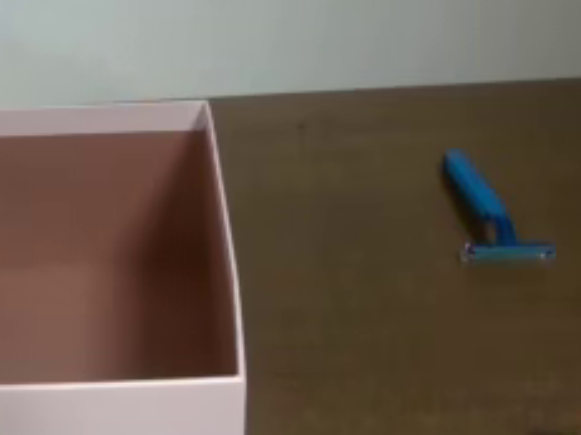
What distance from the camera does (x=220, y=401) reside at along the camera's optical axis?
0.732ft

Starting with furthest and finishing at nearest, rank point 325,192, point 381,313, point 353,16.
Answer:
1. point 353,16
2. point 325,192
3. point 381,313

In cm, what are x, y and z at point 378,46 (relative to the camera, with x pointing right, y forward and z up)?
(6.1, 63.2, 12.8)

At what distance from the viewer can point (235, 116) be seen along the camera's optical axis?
1.950 ft

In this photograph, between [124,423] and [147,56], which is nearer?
[124,423]

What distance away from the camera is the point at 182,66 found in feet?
2.00

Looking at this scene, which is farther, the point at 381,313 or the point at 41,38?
the point at 41,38

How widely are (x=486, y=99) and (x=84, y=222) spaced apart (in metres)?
0.34

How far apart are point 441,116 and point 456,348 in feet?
0.84

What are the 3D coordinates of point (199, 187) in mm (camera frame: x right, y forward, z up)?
(-44, 385, 14)

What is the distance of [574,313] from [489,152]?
16.8cm

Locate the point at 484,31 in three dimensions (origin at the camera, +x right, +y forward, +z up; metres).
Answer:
(0.137, 0.642, 0.138)

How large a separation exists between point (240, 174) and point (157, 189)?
4.97 inches

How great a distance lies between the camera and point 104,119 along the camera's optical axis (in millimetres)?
378

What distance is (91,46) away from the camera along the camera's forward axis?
1.932ft

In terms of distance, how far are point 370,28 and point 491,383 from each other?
0.33 meters

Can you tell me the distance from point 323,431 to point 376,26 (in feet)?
1.20

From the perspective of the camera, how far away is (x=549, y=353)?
0.39 metres

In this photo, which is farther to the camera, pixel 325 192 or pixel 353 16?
pixel 353 16

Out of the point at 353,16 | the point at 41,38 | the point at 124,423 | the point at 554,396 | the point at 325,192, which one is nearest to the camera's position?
the point at 124,423

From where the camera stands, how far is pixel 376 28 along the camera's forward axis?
625 millimetres

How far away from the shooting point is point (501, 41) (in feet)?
2.13

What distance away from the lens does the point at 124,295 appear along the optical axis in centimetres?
40.4
